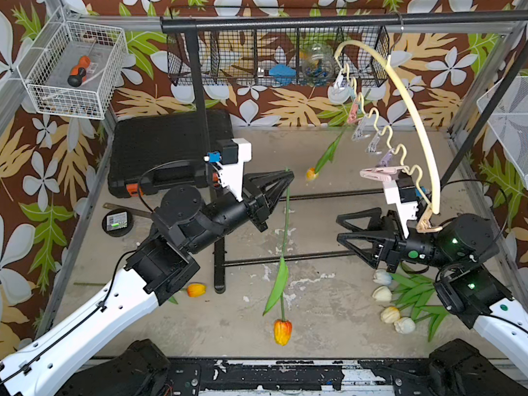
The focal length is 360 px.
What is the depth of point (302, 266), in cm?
92.4
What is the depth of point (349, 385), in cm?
76.3
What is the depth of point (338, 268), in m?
0.923
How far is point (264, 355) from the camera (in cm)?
79.7
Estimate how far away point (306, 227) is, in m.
0.997
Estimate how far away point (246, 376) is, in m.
0.768
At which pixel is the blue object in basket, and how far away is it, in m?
(281, 73), 0.965 m
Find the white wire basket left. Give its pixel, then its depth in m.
(73, 69), 0.815 m
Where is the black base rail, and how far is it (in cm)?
(122, 381), 58.5 cm
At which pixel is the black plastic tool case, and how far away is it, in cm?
(136, 165), 102.7 cm
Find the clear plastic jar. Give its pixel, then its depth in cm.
(318, 66), 98.9 cm
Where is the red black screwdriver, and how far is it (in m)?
(78, 75), 0.813 m
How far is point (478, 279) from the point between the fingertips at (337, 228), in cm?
22.9
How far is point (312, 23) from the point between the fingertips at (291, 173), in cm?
23.8
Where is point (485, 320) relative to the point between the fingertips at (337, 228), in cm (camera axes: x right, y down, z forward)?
19.4, 11.5, -9.9
